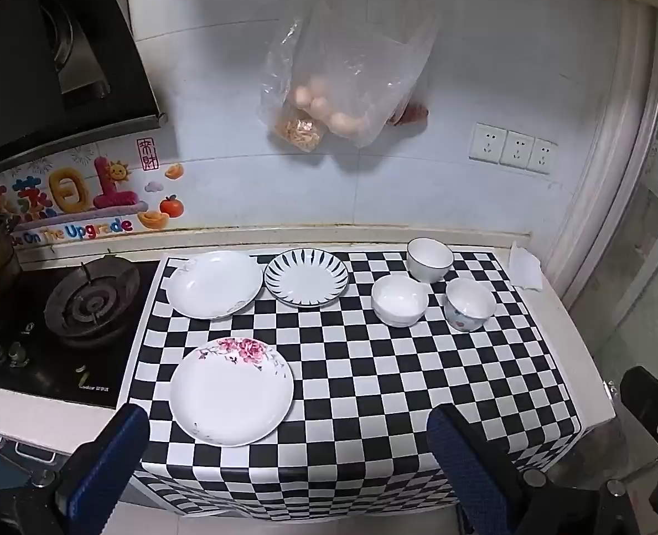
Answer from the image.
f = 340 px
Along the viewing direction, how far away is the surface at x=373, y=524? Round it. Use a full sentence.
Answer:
Seen from the camera, the surface at x=373, y=524 lies at a depth of 0.94 m.
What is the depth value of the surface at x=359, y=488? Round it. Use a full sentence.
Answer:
Seen from the camera, the surface at x=359, y=488 lies at a depth of 0.46 m.
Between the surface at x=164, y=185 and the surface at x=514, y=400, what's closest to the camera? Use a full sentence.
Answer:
Between the surface at x=164, y=185 and the surface at x=514, y=400, the one that comes first in depth is the surface at x=514, y=400.
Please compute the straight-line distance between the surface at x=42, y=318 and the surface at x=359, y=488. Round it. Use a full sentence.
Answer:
The distance from the surface at x=42, y=318 to the surface at x=359, y=488 is 0.78 m.
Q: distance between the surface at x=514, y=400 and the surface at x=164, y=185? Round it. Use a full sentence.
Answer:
The estimated distance from the surface at x=164, y=185 to the surface at x=514, y=400 is 0.87 m.
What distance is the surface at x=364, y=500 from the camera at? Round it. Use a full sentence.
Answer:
The distance between the lens and the surface at x=364, y=500 is 0.53 m.
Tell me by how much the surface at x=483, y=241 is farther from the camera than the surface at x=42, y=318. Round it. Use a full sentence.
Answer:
The depth gap between the surface at x=42, y=318 and the farther surface at x=483, y=241 is 0.29 m.
